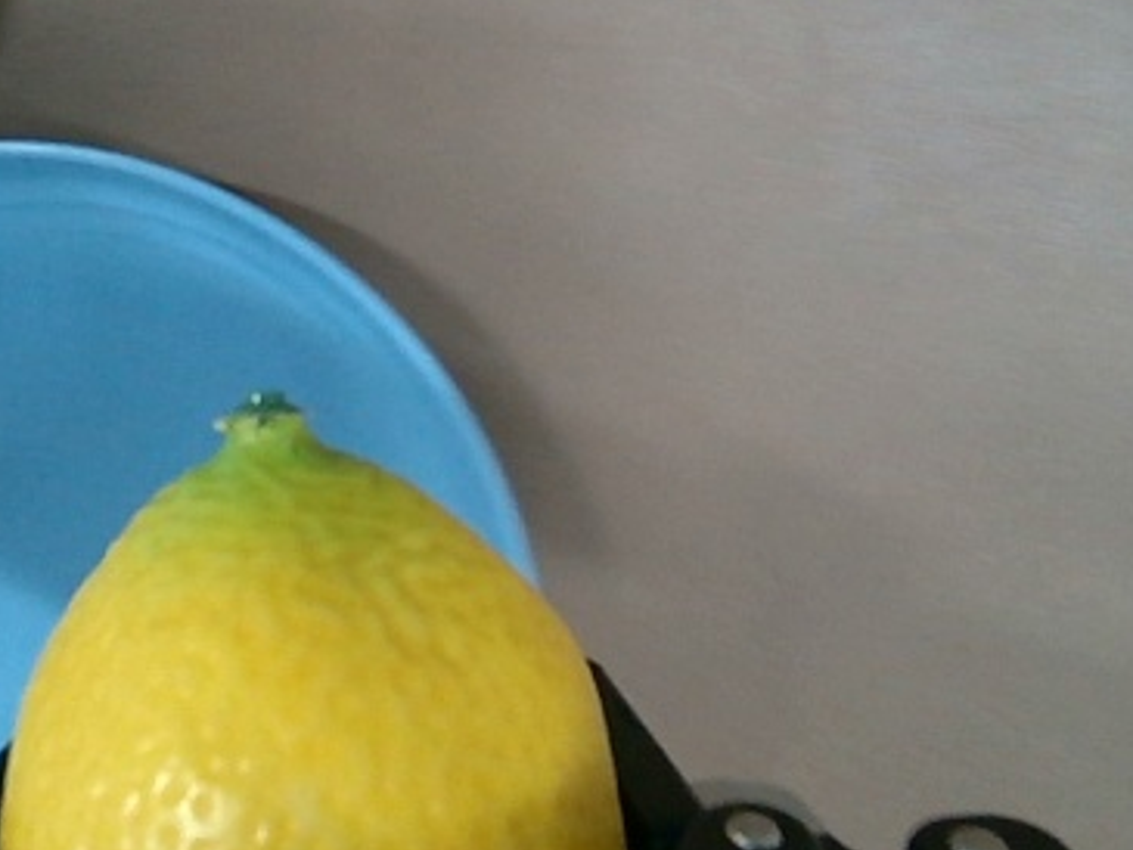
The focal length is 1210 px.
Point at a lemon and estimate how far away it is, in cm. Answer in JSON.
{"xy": [311, 764], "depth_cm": 9.6}
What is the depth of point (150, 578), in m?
0.111
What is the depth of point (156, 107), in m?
0.242
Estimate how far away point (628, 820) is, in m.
0.122
